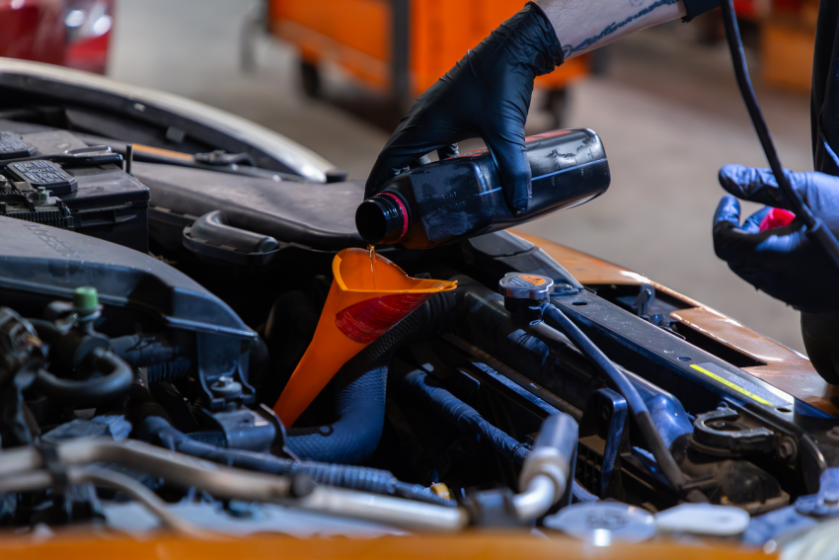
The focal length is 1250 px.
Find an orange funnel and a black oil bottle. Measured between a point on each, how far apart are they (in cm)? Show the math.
Orange funnel: pixel (352, 322), depth ~ 113.1 cm
Black oil bottle: pixel (482, 195), depth ~ 121.3 cm
Difference in the image plane ~ 17.2 cm
Depth difference = 121.3 - 113.1 = 8.2 cm
Total distance = sqrt(difference in the image plane**2 + depth difference**2) = sqrt(17.2**2 + 8.2**2) = 19.1 cm
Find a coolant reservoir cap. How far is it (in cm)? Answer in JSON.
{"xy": [525, 286], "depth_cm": 115.4}
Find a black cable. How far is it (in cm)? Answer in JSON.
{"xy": [630, 397], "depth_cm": 106.0}
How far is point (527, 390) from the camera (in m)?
1.152
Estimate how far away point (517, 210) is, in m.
1.237
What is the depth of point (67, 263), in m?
1.011
